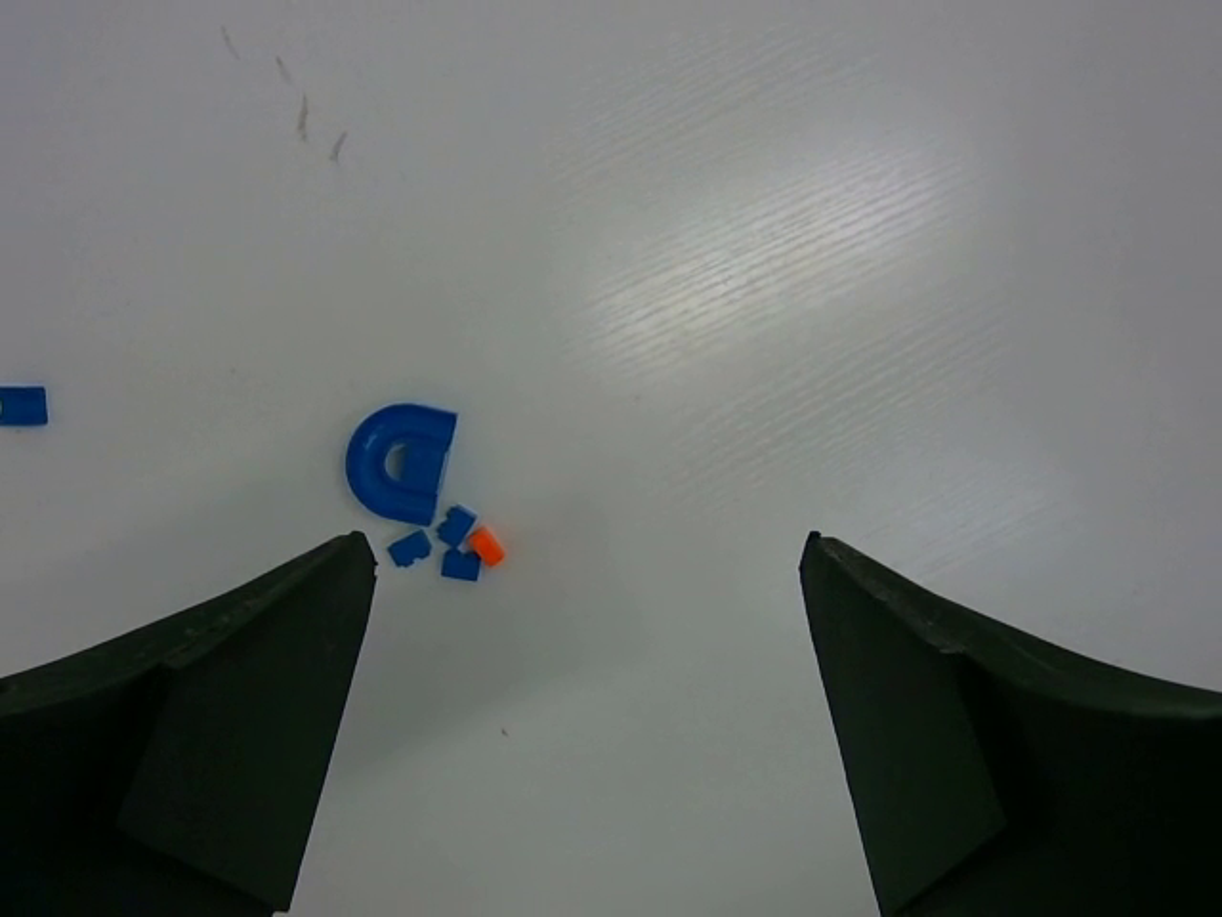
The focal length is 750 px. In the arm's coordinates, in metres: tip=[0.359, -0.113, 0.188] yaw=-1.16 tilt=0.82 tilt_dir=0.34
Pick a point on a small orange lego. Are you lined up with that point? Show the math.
Small orange lego: at (485, 545)
Going straight down, the gripper lands at: (569, 482)
Gap right in the image ≈ -0.036 m
Gap up in the image ≈ -0.026 m
Image right, in the arm's axes = (cos(yaw), sin(yaw)) = (cos(-1.16), sin(-1.16)) = (0.399, -0.917)
Image up, in the arm's axes = (-sin(yaw), cos(yaw)) = (0.917, 0.399)
Move = gap right × image right + gap up × image up = -0.036 × (0.399, -0.917) + (-0.026) × (0.917, 0.399) = (-0.038, 0.023) m
New position = tip + move = (0.359, -0.113) + (-0.038, 0.023) = (0.321, -0.090) m
Length of the move = √((-0.038)² + 0.023²) = 0.044 m
Lined up (within 0.02 m)? 0.044 ≥ 0.02, so no
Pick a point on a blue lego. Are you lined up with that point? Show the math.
Blue lego: at (23, 402)
Going straight down, the gripper lands at: (569, 482)
Gap right in the image ≈ -0.220 m
Gap up in the image ≈ 0.036 m
Image right, in the arm's axes = (cos(yaw), sin(yaw)) = (cos(-1.16), sin(-1.16)) = (0.399, -0.917)
Image up, in the arm's axes = (-sin(yaw), cos(yaw)) = (0.917, 0.399)
Move = gap right × image right + gap up × image up = -0.220 × (0.399, -0.917) + 0.036 × (0.917, 0.399) = (-0.055, 0.216) m
New position = tip + move = (0.359, -0.113) + (-0.055, 0.216) = (0.304, 0.103) m
Length of the move = √((-0.055)² + 0.216²) = 0.223 m
Lined up (within 0.02 m)? 0.223 ≥ 0.02, so no
